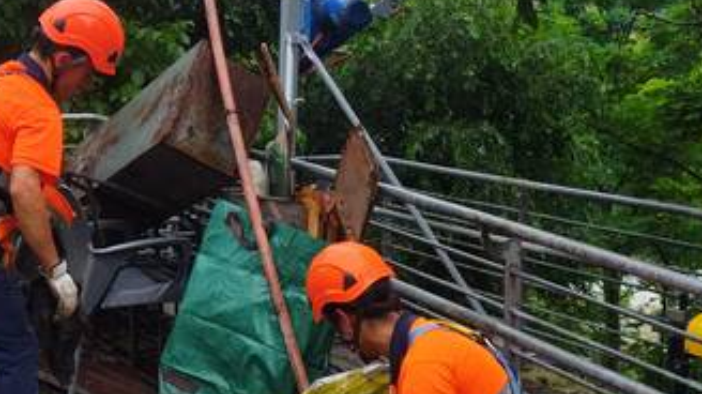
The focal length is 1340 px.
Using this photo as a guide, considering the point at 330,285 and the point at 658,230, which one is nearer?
the point at 330,285

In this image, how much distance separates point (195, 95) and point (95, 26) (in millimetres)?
1355

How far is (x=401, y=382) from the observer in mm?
3928

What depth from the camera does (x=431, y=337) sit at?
4007mm

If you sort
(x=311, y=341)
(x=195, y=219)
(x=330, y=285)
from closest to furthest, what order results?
(x=330, y=285), (x=311, y=341), (x=195, y=219)

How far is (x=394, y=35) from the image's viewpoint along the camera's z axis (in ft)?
35.6

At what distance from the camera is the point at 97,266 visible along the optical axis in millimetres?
6313

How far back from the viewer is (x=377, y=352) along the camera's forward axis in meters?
4.22

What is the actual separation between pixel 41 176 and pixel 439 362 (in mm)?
1648

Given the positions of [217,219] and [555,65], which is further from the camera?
[555,65]

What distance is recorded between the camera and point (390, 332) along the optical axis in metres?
4.15

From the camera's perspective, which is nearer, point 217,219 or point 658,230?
point 217,219

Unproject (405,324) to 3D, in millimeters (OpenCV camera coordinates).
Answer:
(168, 392, 4092)

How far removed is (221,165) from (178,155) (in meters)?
0.21

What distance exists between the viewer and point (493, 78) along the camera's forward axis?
36.4 feet

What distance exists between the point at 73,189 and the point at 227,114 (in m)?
1.00

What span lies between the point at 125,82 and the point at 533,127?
11.2 ft

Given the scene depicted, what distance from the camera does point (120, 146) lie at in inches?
253

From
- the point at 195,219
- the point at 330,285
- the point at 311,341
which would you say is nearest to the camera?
the point at 330,285

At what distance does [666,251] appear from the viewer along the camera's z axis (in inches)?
408

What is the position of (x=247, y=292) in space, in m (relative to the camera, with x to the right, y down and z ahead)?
(-0.44, 0.41, 5.72)

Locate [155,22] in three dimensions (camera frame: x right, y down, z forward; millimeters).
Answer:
(-1669, -1485, 11495)

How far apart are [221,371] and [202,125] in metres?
1.21
